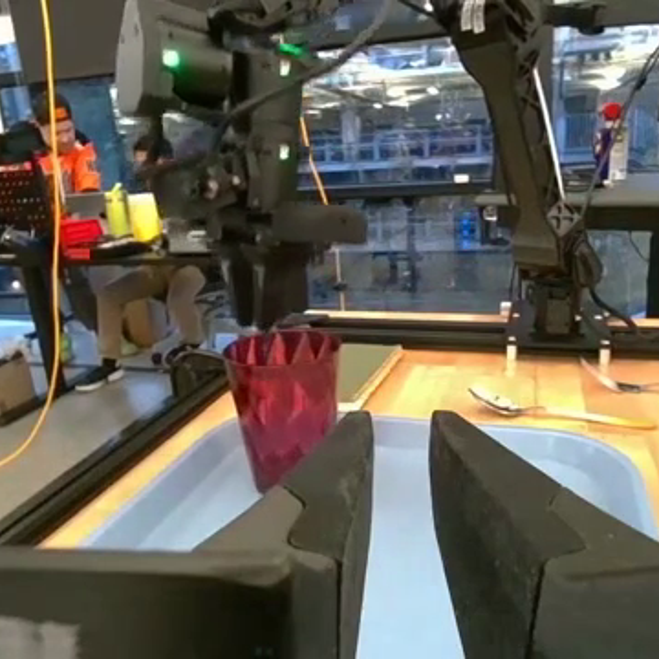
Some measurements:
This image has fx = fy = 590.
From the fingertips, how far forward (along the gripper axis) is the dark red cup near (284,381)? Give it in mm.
296 mm

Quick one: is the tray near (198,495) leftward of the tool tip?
yes

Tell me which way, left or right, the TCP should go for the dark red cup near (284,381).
left

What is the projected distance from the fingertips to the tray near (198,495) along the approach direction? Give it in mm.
293 mm

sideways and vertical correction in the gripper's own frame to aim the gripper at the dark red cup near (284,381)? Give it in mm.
left 54 mm, then down 123 mm

